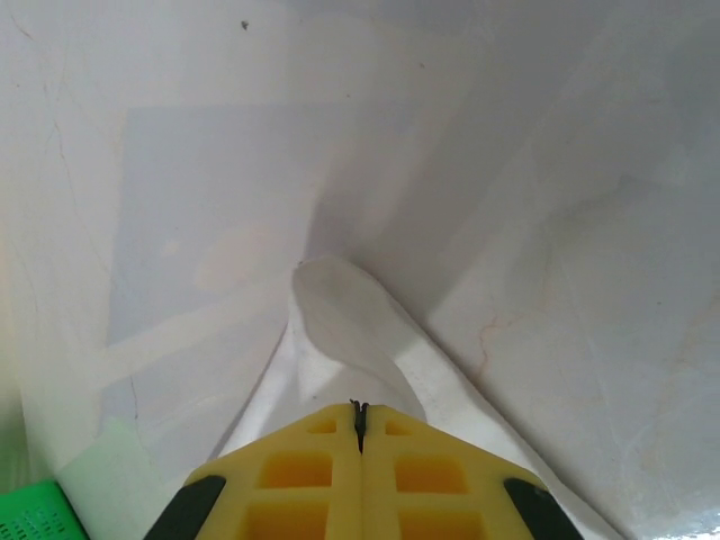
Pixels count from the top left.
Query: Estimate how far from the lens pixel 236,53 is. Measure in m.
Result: Around 0.149 m.
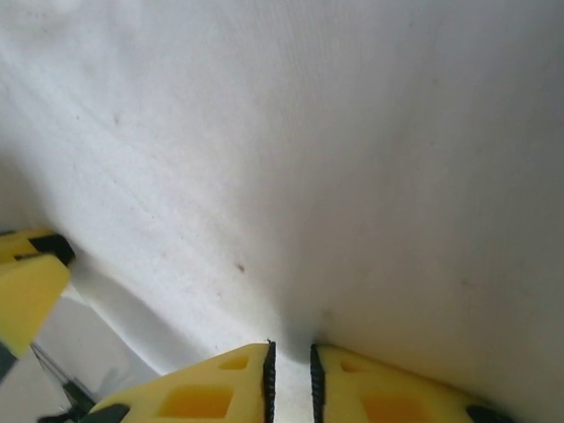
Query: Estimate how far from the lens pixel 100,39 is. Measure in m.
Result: Around 0.113 m.
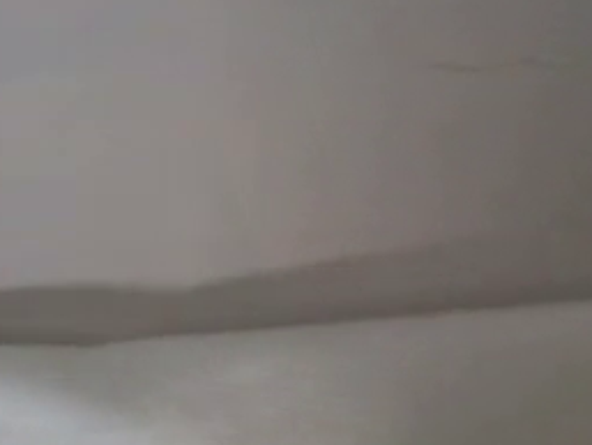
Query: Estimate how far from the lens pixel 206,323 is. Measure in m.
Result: Around 0.128 m.
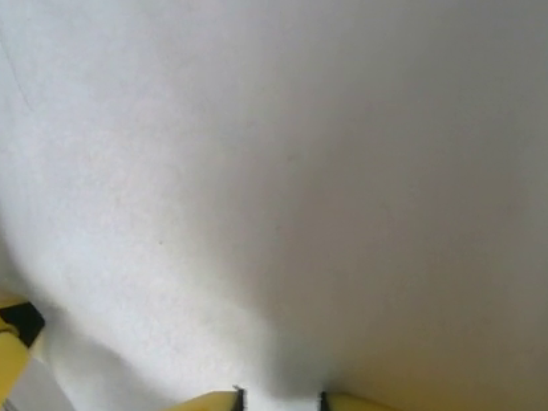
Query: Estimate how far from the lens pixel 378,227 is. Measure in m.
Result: Around 0.074 m.
